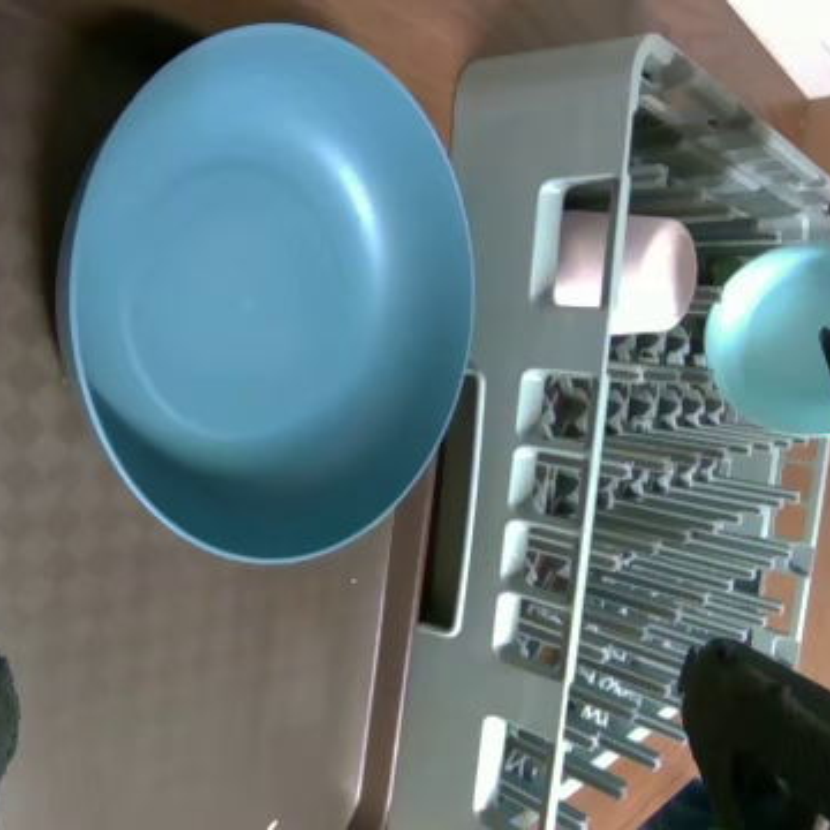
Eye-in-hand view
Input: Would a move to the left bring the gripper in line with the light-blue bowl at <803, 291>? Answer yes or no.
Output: no
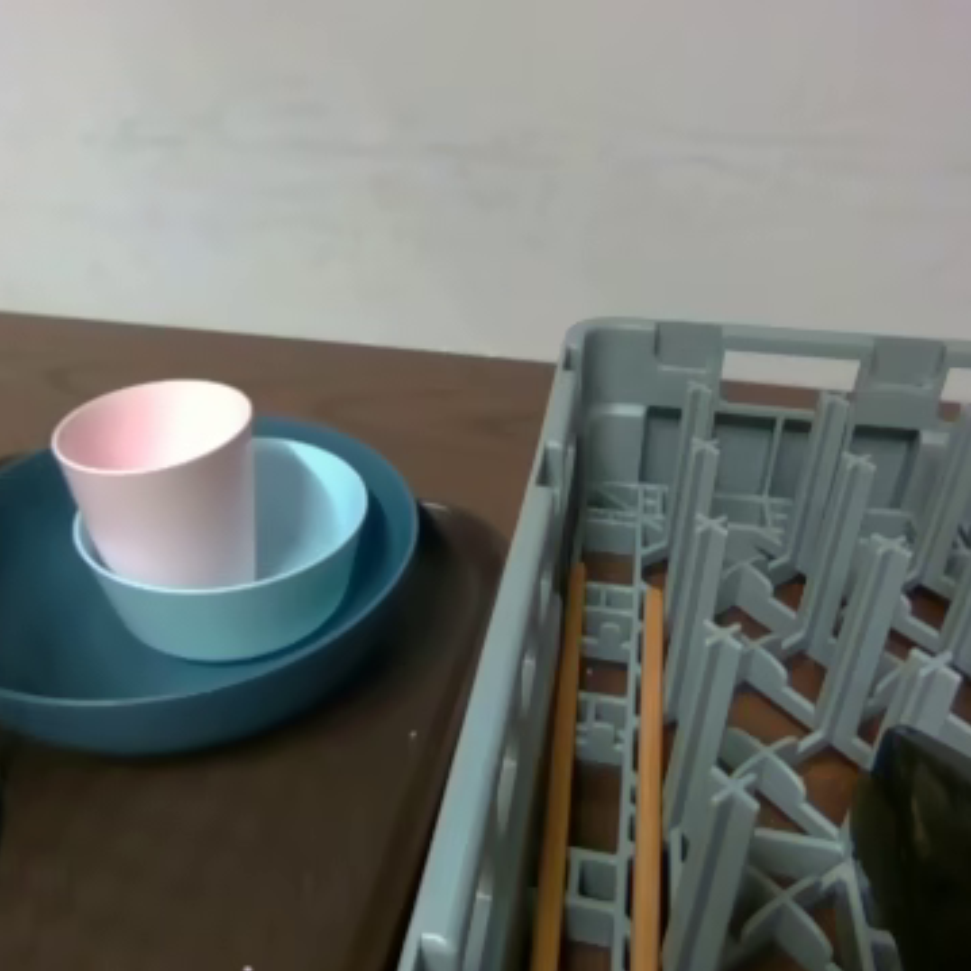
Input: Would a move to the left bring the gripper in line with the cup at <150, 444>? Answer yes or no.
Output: yes
